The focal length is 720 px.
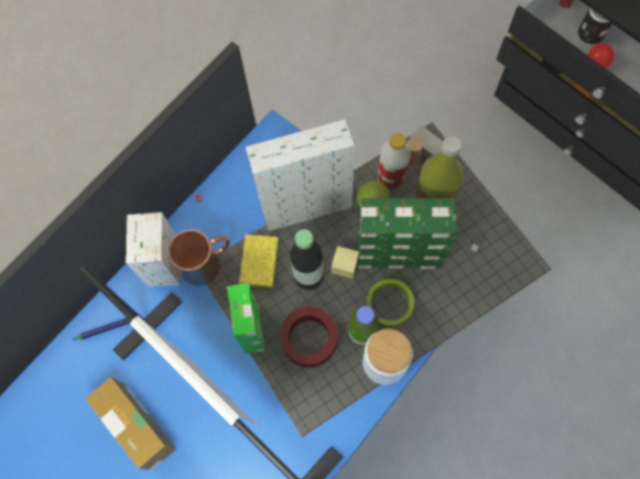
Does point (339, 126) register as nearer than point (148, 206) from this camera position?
Yes

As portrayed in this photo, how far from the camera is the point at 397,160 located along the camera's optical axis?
4.557 feet

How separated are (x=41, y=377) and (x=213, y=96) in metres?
0.66

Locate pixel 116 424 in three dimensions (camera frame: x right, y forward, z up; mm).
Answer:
(-361, 1270, -328)

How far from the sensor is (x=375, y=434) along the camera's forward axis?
2.22m

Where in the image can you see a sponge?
(259, 261)

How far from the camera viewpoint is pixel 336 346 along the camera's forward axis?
1397 millimetres

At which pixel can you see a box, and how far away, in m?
[151, 249], 1.311 m

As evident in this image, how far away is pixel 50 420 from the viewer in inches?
54.09

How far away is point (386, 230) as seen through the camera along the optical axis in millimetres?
1263

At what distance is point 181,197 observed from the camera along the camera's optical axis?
169.0 centimetres

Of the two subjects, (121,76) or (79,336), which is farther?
(121,76)

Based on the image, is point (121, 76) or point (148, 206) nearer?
point (148, 206)

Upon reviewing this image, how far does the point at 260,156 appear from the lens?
123.0cm

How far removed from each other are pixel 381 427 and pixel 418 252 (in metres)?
1.02

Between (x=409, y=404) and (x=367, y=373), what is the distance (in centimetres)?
93.4

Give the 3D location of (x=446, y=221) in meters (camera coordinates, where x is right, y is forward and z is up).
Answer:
(0.221, 1.266, 0.031)

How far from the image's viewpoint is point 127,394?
4.300 ft

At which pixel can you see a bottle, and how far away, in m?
[306,261], 1.297 m

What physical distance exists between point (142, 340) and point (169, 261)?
17.4 cm
